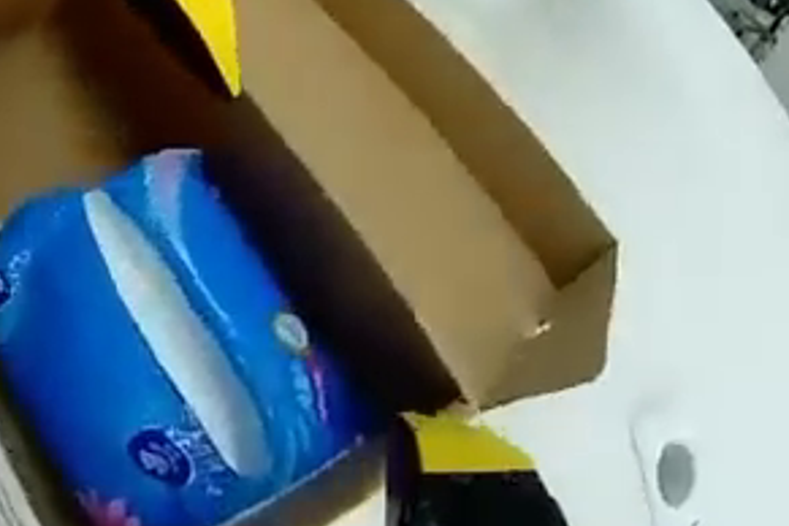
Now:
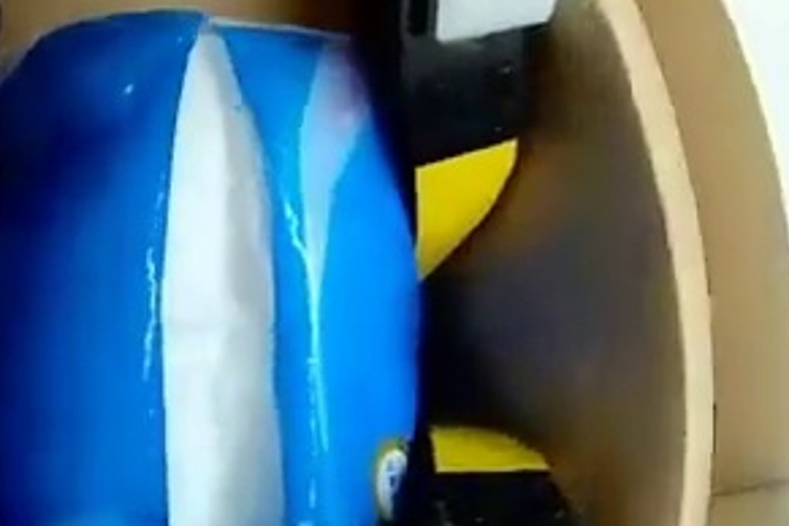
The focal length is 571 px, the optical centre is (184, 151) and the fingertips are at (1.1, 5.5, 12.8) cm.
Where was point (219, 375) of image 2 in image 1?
[171, 328]
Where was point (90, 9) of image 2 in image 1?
[13, 199]
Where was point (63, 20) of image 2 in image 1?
[1, 214]
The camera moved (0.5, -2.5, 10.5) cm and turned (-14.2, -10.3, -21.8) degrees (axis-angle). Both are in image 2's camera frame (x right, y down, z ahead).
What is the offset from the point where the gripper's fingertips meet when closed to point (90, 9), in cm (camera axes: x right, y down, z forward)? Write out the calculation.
Match in image 1: (13, 199)
Lens distortion: too large to triangulate
Estimated depth ~ 15.4 cm
Right of the camera ~ -2.6 cm
Down from the camera ~ -4.0 cm
Offset = (right, down, depth) - fingertips = (-2.6, -4.0, 15.4) - (1.1, 5.5, 12.8) = (-3.7, -9.5, 2.6) cm
Between the fingers? no
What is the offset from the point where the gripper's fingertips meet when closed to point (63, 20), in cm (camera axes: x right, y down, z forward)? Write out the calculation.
Match in image 1: (1, 214)
Lens distortion: too large to triangulate
Estimated depth ~ 15.2 cm
Right of the camera = (x - centre x) * depth / focal length = (63 - 184) * 15.2 / 571 = -3.2 cm
Down from the camera = (y - centre y) * depth / focal length = (20 - 151) * 15.2 / 571 = -3.5 cm
Offset = (right, down, depth) - fingertips = (-3.2, -3.5, 15.2) - (1.1, 5.5, 12.8) = (-4.3, -9.0, 2.4) cm
Between the fingers? no
